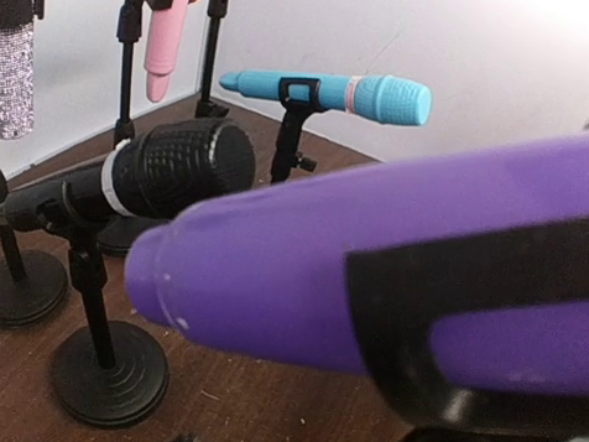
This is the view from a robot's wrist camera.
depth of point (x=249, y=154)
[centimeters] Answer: 18.5 cm
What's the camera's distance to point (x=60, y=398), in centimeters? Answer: 31.0 cm
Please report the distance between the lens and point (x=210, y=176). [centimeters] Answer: 16.2 cm
